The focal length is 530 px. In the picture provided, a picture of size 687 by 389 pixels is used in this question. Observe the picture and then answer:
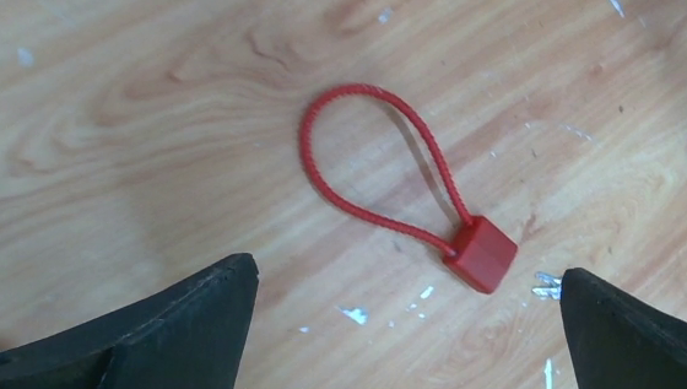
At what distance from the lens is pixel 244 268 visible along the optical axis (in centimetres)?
14.3

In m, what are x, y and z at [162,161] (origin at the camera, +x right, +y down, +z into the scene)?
(-0.083, -0.015, 0.257)

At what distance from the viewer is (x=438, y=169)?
27.9cm

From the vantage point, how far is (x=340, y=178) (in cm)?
27.9

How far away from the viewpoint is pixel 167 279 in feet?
0.850

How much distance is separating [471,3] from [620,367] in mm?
244

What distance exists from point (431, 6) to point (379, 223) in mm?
123

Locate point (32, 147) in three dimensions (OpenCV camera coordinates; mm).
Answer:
(-132, -20, 244)

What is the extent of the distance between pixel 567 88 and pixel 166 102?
228mm

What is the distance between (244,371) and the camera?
270 millimetres

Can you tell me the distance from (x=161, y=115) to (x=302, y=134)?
0.065m

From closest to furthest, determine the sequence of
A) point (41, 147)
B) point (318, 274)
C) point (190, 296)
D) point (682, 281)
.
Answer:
point (190, 296)
point (41, 147)
point (318, 274)
point (682, 281)

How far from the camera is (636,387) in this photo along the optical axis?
0.091 m

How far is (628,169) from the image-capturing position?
1.083 feet

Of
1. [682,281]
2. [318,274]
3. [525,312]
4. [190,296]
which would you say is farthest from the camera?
[682,281]

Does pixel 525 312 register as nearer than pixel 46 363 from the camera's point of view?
No

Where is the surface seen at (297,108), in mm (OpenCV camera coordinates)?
(-22, -43, 272)

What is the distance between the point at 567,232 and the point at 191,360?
0.269 m

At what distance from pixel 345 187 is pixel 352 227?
0.071 ft

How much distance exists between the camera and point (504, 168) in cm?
30.5

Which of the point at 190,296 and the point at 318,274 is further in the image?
the point at 318,274

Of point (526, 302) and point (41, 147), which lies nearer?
point (41, 147)

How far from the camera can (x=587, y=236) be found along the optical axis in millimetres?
323
